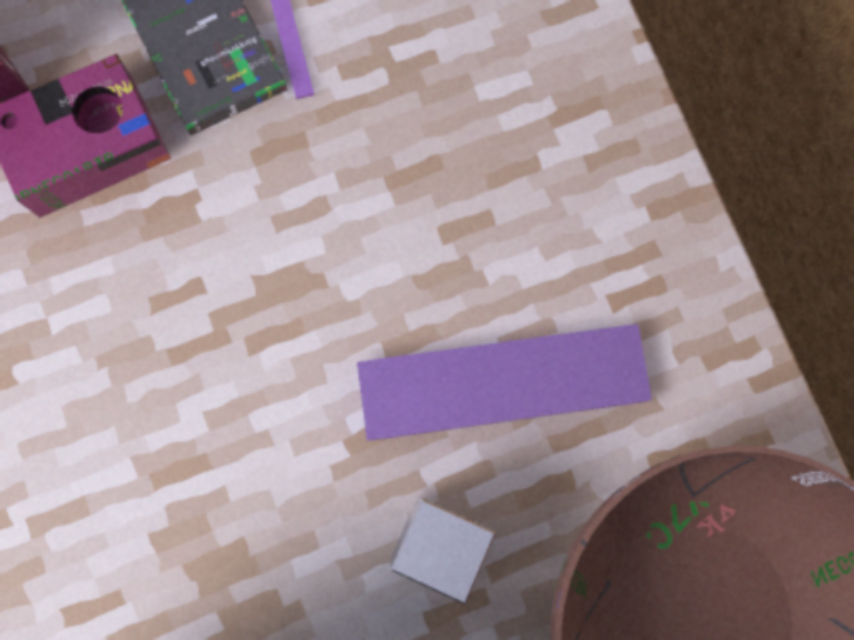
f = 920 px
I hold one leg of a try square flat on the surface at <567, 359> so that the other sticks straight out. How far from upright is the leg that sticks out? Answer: 0 deg.
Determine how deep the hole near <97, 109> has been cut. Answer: 1.9 cm.
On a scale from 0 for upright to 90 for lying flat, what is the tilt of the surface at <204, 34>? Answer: 90 deg.
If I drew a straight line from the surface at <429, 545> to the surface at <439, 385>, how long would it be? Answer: 8.5 cm.
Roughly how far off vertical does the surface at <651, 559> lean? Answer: 90 deg.
